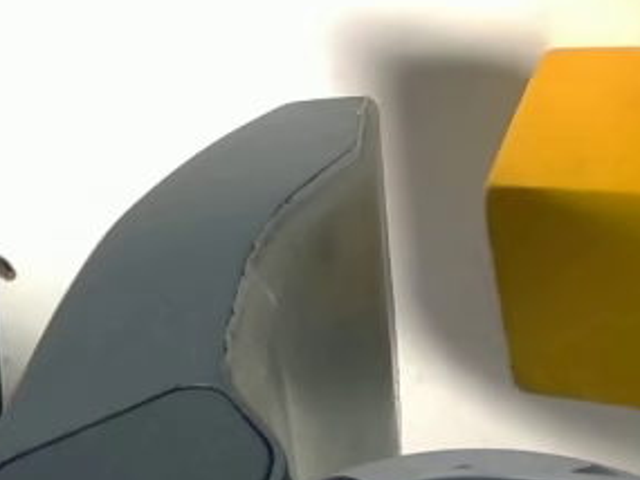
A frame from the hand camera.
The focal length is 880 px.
From the camera's viewpoint, the farther of the spot at (551, 245) and the spot at (504, 113) is the spot at (504, 113).
The spot at (324, 135) appears at a camera distance of 10.7 cm.
Of the spot at (432, 34) and the spot at (553, 111), the shallower in depth is the spot at (553, 111).
Between the spot at (580, 104) and the spot at (459, 326), the one that comes first in depth is the spot at (580, 104).
In the real scene, the spot at (504, 113) and the spot at (432, 34) are separated by 1.9 cm, point to point.
